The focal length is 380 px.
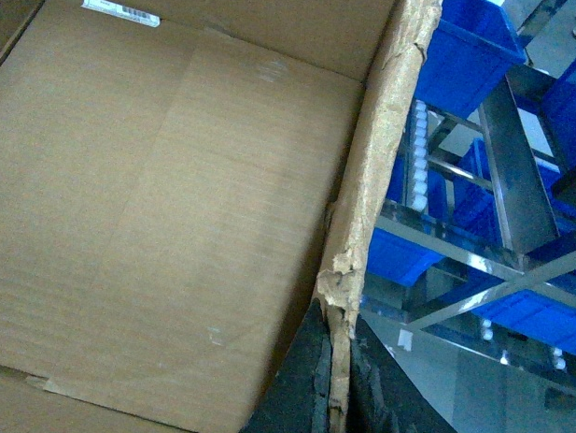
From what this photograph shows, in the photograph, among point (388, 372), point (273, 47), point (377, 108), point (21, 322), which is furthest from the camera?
point (273, 47)

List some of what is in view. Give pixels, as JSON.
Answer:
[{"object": "roller-wheel shelf", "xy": [476, 245]}]

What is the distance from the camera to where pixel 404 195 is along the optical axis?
2.183 feet

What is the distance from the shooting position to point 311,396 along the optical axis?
0.065m

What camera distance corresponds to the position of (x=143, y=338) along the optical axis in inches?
9.47

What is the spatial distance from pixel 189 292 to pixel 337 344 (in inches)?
7.50

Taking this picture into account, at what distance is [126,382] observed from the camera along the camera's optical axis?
0.231m

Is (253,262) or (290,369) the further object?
(253,262)

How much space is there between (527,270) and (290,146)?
1.701 feet

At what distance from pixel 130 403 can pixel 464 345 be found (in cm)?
97.8

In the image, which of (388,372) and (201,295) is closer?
(388,372)

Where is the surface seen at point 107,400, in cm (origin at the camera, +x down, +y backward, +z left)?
(11.3, -22.7, 11.0)

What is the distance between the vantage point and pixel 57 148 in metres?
0.278

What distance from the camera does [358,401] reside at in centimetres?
7.0

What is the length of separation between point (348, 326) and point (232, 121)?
0.803 feet

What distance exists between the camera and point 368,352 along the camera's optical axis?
0.244 ft

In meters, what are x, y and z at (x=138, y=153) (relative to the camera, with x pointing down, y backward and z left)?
(-0.047, -0.281, 0.111)

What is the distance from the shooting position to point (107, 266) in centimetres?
25.3
